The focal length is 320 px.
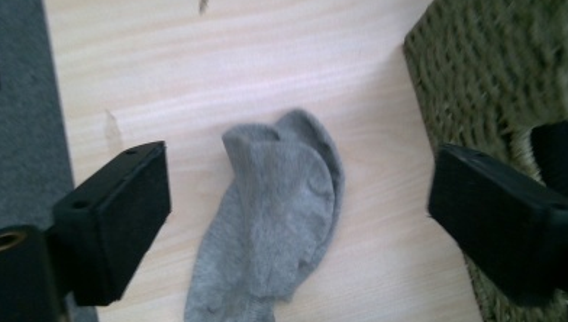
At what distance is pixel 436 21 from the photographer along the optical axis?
0.187 meters

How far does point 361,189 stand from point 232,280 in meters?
0.105

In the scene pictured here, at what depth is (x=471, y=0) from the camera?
0.518 feet

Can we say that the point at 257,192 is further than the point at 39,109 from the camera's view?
No

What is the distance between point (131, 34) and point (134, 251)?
20.0 centimetres

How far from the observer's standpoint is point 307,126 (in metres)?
0.218

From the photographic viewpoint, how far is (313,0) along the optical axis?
0.234 metres

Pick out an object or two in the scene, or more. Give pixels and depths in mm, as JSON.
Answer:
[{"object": "grey sock", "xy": [276, 216], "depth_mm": 210}]

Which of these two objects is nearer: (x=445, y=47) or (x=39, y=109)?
(x=445, y=47)

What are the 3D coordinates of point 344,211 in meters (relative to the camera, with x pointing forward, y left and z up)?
(0.214, -0.041, -0.034)

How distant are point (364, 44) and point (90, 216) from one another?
0.717ft

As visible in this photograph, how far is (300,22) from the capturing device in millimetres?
231

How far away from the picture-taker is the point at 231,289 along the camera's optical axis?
0.668 ft

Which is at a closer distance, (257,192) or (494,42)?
(494,42)

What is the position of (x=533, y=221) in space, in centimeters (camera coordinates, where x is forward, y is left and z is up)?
(6.3, -4.9, -1.2)

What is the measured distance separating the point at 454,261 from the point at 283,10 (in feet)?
0.702

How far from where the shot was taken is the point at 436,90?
203 millimetres

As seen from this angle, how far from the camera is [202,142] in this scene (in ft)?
0.705
